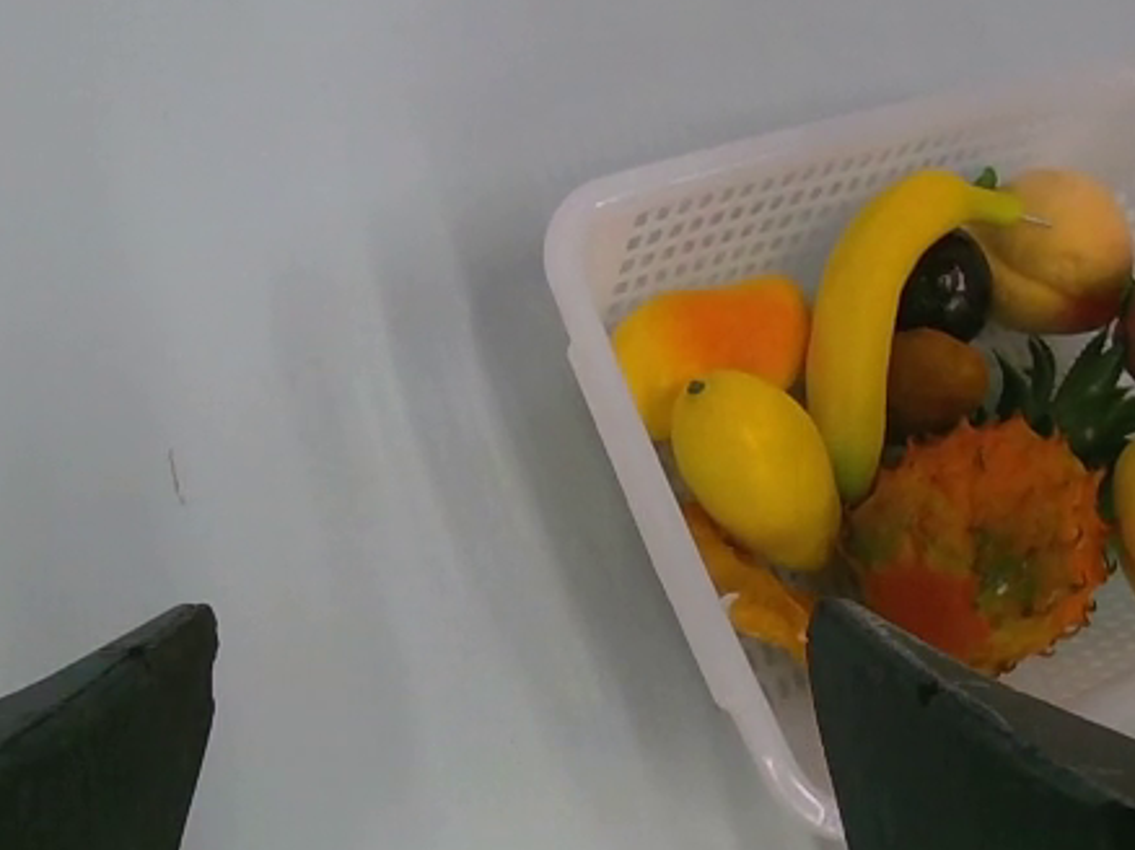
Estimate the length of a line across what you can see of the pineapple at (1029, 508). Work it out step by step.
Real size ≈ 8.3 cm
Edge pixels: (952, 431), (1102, 582)
Size in pixels = sqrt((1102 - 952)^2 + (582 - 431)^2) = 213 px
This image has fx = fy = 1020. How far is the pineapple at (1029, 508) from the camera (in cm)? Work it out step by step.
Depth = focal length * real size / size in pixels = 1020 * 8.3 / 213 = 39.7 cm
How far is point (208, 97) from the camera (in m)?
0.48
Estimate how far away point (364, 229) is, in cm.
47.8
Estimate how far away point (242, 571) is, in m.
0.42
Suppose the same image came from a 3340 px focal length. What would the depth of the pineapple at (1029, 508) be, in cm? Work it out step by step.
Depth = focal length * real size / size in pixels = 3340 * 8.3 / 213 = 130.2 cm
